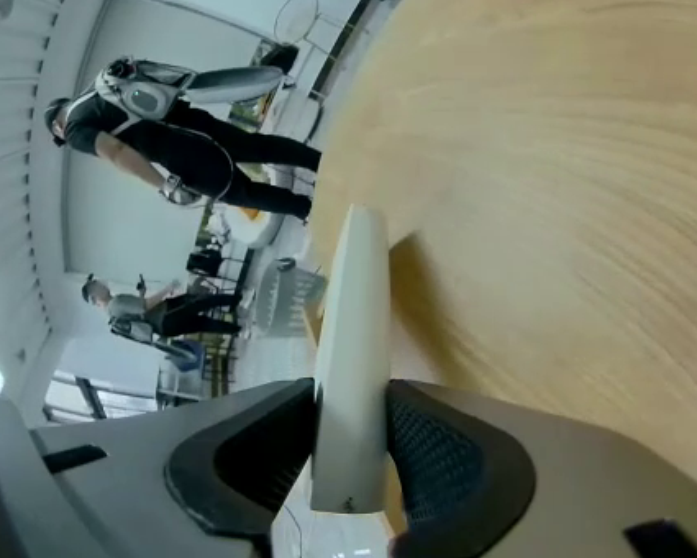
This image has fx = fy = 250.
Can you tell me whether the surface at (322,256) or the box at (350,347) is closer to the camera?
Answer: The box at (350,347) sits closer.
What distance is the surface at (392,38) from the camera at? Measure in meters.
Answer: It's 0.240 meters away.
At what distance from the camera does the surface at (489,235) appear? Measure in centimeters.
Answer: The camera is 12.2 centimeters from the surface at (489,235).
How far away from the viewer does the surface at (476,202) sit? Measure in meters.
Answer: The surface at (476,202) sits about 0.131 meters away.
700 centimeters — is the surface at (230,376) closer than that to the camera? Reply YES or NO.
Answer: YES
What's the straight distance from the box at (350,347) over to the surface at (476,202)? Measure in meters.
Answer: Approximately 0.107 meters.
